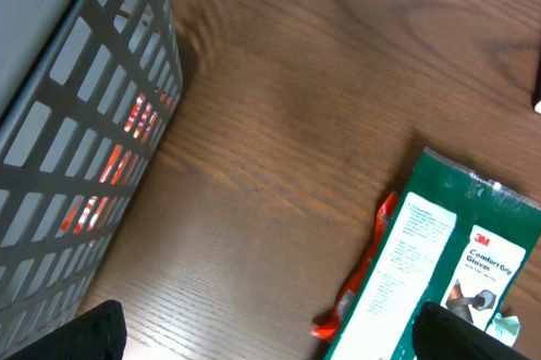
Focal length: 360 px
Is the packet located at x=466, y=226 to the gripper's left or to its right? Right.
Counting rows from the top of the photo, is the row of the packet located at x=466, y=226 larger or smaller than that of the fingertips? Smaller.
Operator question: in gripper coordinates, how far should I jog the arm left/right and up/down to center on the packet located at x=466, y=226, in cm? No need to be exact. 19 cm right; 10 cm down.
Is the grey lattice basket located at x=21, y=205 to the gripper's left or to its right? Left.
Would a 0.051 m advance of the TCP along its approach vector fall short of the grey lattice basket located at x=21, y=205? Yes.
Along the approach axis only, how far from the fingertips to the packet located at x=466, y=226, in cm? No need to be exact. Around 21 cm.
